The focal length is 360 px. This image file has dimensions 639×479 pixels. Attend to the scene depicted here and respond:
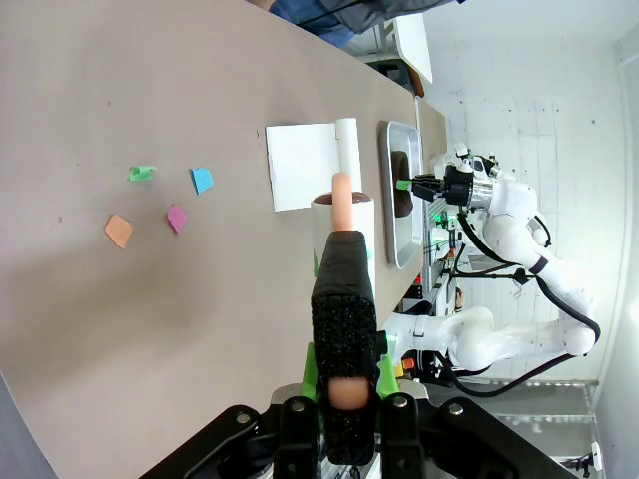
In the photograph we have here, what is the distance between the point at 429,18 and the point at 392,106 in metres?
3.494

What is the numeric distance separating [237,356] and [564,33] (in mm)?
4334

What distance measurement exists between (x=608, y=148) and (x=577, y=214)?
2.680 ft

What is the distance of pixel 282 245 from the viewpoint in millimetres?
448

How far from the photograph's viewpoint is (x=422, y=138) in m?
2.079

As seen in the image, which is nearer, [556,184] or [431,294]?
[431,294]

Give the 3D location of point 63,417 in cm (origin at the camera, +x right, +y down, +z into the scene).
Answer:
(-18.6, 12.5, 19.3)

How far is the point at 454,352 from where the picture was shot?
1013 mm

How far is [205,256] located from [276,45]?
0.955 ft

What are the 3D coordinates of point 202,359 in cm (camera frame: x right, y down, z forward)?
(-11.4, 11.1, 32.6)

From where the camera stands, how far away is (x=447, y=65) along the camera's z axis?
3.451 meters

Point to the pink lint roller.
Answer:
(343, 289)

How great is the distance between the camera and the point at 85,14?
194 millimetres

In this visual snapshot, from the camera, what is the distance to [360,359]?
10.5cm

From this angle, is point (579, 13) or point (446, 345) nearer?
point (446, 345)

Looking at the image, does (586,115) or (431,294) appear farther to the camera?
(586,115)

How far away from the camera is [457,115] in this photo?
3.527m

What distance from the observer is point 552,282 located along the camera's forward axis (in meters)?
0.761
